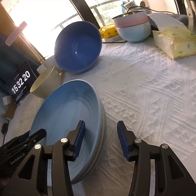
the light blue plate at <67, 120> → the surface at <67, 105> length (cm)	3.4
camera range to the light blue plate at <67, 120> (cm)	16.5
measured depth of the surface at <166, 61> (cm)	14.8
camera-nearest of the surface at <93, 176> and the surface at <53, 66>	surface at <93, 176>
